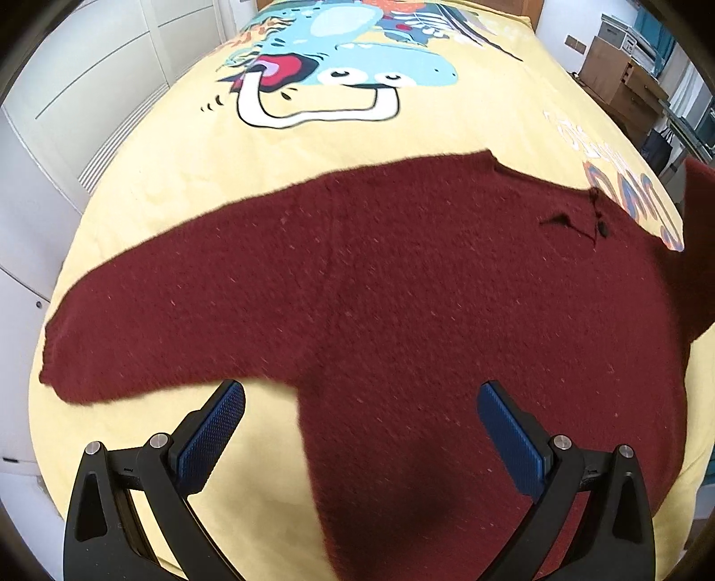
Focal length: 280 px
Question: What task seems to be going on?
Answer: A garment seems to be getting spread out or folded.

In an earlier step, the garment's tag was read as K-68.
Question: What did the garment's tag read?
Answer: K-68

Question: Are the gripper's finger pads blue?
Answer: Yes, the gripper's finger pads are blue.

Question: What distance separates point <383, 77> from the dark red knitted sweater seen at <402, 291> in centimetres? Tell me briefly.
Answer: Approximately 39.0 centimetres.

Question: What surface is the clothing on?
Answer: A yellow cartoon-print bedspread

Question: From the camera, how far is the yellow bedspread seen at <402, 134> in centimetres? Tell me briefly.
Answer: Close to 29.1 centimetres.

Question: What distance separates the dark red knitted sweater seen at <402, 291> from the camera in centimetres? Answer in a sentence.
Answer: Its depth is about 19.7 centimetres.

